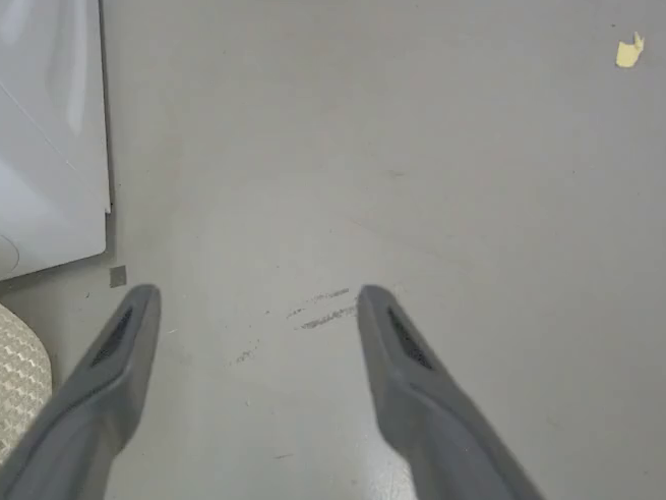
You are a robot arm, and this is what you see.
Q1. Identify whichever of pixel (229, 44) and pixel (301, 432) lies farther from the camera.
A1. Pixel (229, 44)

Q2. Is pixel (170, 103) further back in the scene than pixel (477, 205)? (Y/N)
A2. Y

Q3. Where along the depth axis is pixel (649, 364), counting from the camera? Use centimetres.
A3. 37.6 cm

